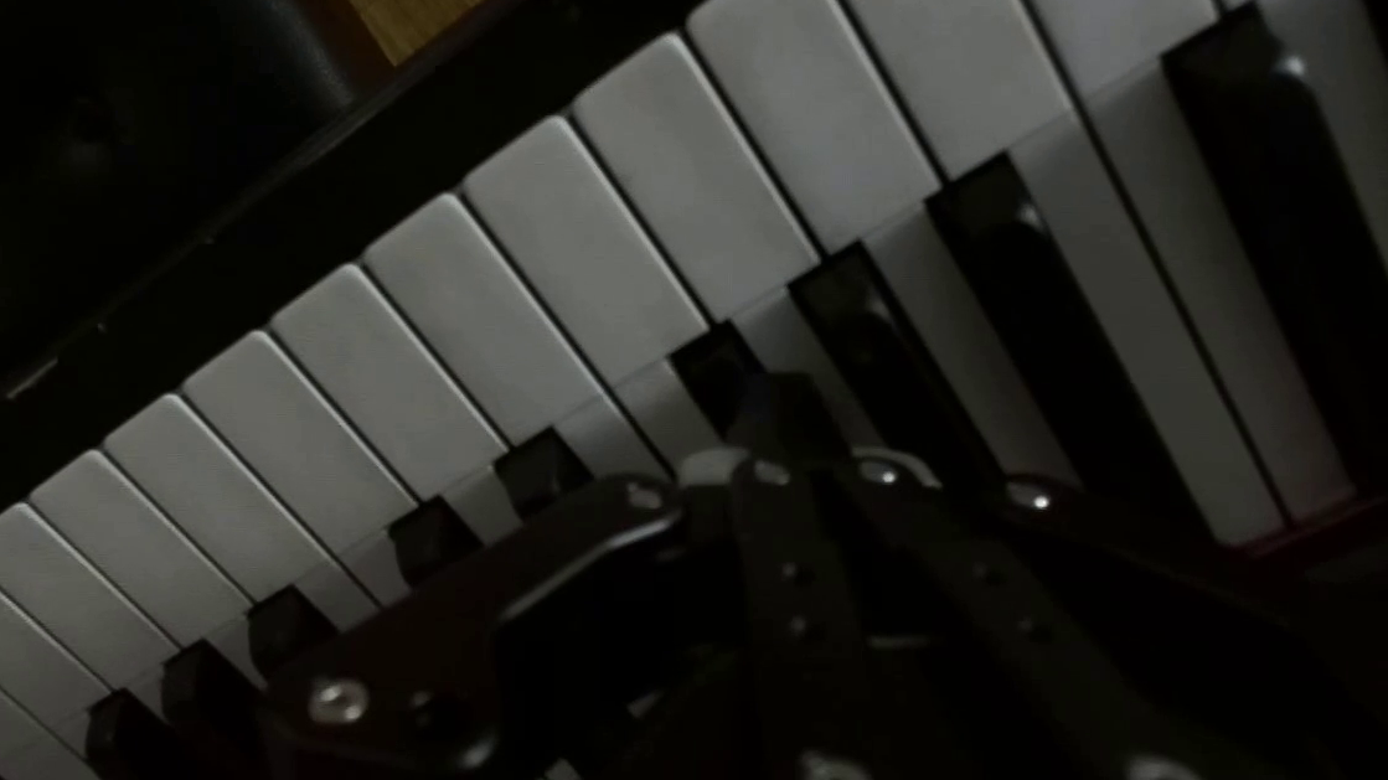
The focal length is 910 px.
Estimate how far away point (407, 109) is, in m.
0.17
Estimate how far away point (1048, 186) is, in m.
0.15
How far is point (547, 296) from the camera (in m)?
0.17
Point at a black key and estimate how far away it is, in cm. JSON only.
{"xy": [717, 363], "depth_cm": 16.7}
